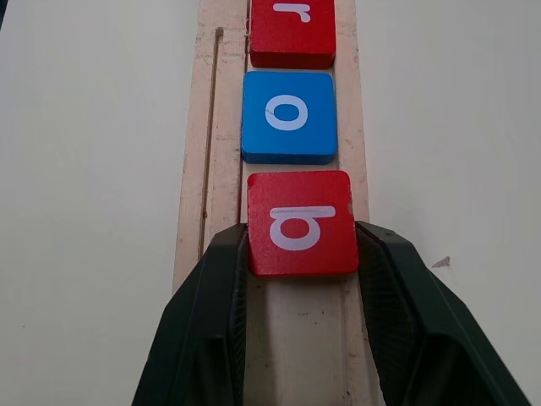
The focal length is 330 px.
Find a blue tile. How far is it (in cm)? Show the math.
Location: (288, 107)
Opposite edges: (243, 117), (335, 117)
Apparent size = 335 - 243 = 92 px
Real size ≈ 3.0 cm
Distance from the camera = focal length × real size / apparent size = 330 × 3.0 / 92 = 10.8 cm
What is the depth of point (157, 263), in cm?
11.5
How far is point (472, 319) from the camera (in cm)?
6.2
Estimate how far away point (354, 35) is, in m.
0.127
